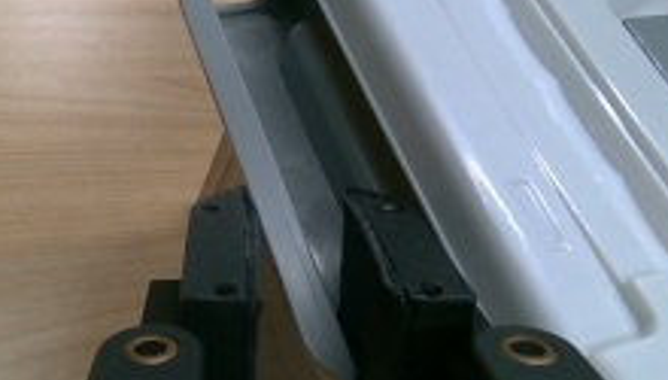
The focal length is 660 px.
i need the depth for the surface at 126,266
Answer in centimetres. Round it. 21 centimetres
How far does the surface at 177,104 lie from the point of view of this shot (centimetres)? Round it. 26 centimetres
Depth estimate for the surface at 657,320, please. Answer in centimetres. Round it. 9 centimetres
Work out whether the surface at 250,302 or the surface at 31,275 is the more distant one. the surface at 31,275
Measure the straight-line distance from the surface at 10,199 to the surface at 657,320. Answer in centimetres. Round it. 18 centimetres
